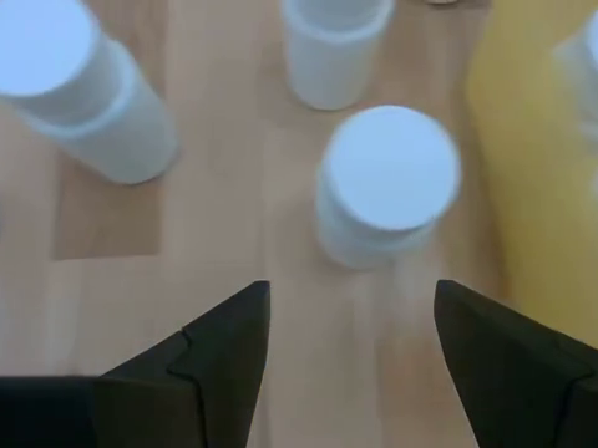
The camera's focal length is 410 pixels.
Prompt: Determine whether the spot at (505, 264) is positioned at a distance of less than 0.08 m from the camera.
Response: No

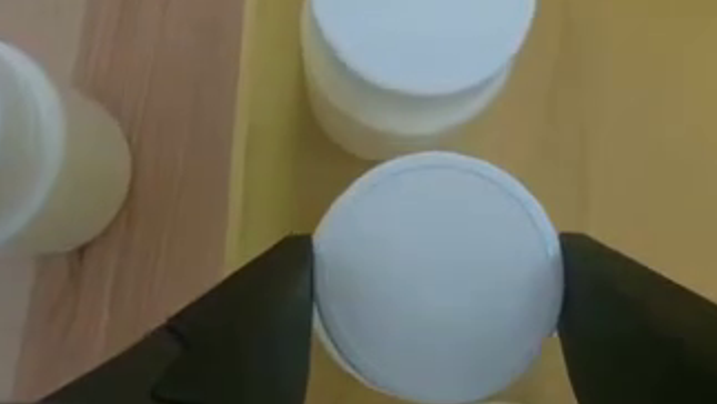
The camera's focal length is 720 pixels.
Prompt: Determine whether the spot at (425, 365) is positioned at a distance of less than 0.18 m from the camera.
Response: Yes

